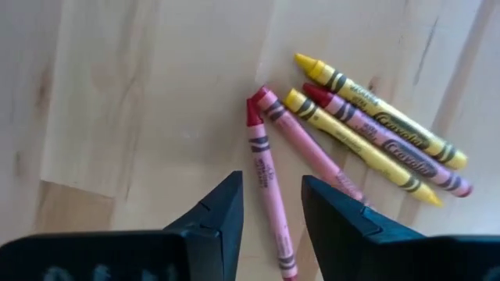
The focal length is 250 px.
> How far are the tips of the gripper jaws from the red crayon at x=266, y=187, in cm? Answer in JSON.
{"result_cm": 1.2}
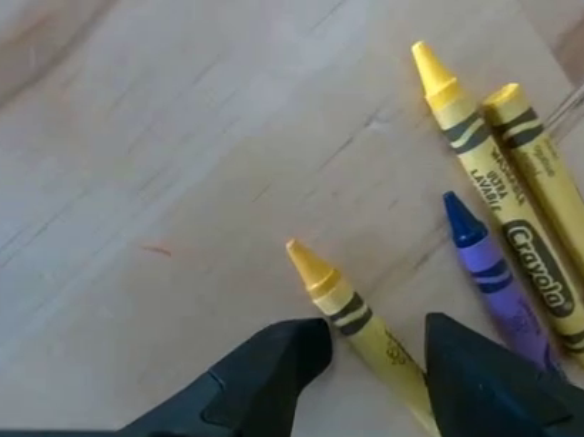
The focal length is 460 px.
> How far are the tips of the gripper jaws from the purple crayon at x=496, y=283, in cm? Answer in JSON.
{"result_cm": 3.3}
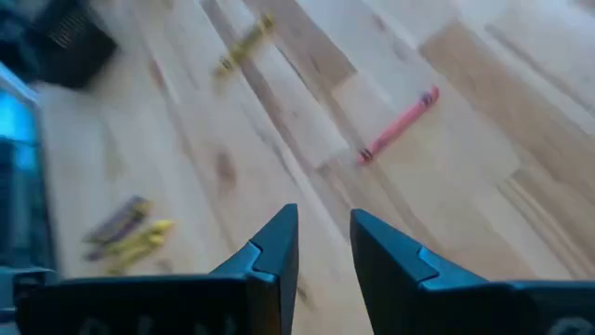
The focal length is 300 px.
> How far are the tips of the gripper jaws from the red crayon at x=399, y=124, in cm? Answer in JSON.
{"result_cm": 14.9}
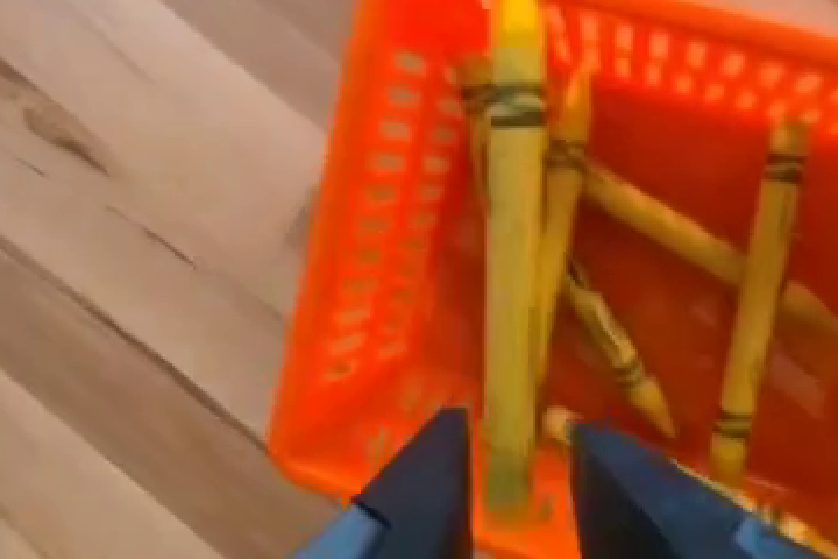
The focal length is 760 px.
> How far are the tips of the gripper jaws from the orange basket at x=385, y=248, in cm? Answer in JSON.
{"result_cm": 7.7}
